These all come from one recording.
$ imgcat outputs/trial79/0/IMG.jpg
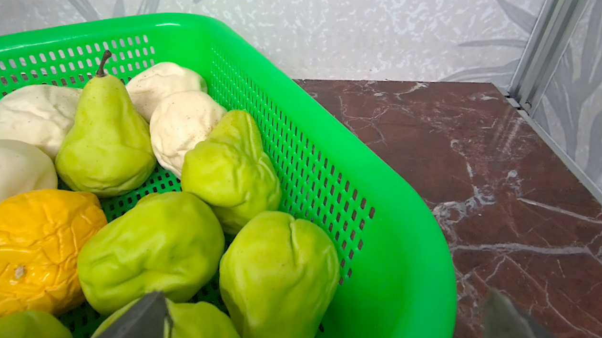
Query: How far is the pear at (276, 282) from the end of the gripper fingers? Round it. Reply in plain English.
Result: The pear at (276, 282) is 6 cm away.
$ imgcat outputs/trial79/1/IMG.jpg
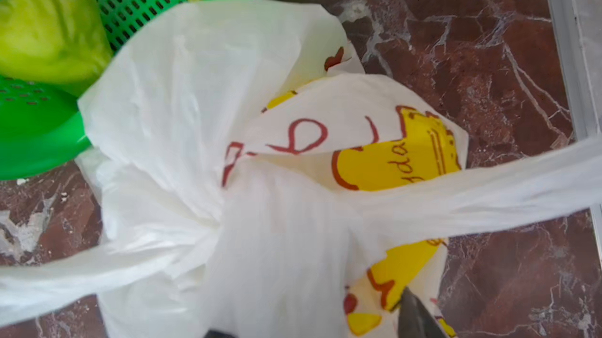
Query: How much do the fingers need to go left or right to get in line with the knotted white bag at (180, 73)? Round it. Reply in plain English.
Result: 5 cm left, approximately.
